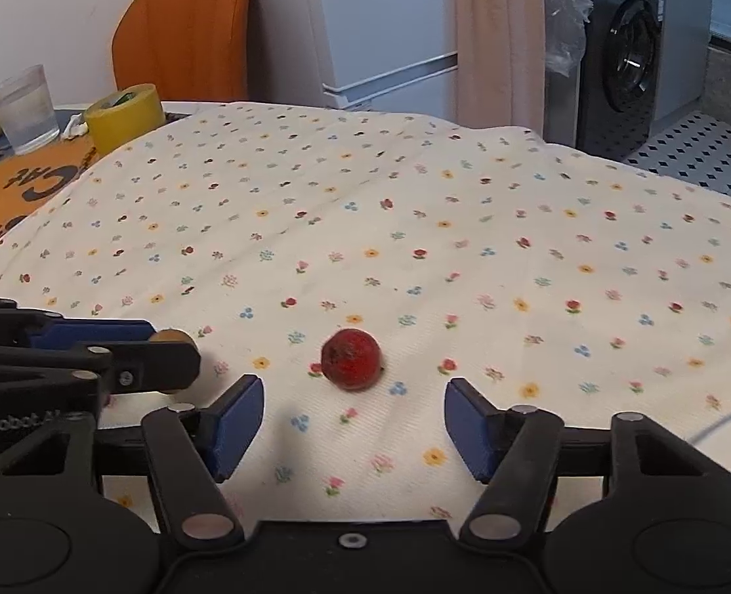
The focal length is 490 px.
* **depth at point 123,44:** 98.2 cm
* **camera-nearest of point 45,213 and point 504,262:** Point 504,262
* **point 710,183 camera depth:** 148.7 cm
